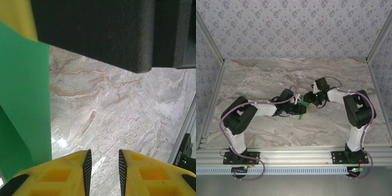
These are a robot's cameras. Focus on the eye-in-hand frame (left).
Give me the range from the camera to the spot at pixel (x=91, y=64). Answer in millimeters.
146 mm or so.
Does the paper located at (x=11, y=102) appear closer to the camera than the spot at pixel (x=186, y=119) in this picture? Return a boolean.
true
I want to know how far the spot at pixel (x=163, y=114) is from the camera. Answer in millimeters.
Close to 288 mm.
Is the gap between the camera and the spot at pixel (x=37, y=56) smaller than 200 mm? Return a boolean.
true
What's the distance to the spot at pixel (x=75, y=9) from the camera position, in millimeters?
Looks like 41 mm.
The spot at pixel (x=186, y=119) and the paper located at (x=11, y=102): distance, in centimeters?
Roughly 44.5 cm in a straight line.
